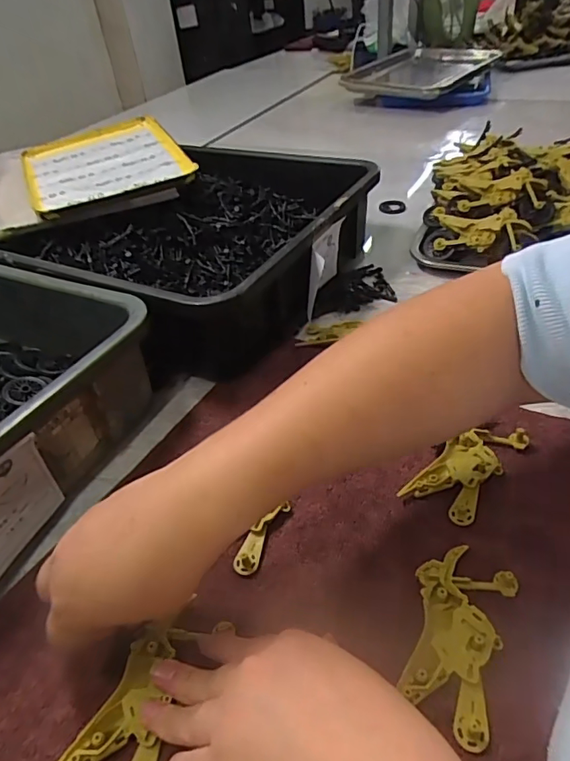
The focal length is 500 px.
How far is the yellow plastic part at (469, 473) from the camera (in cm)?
36.3
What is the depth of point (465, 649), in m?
0.270
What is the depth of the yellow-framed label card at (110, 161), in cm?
68.2
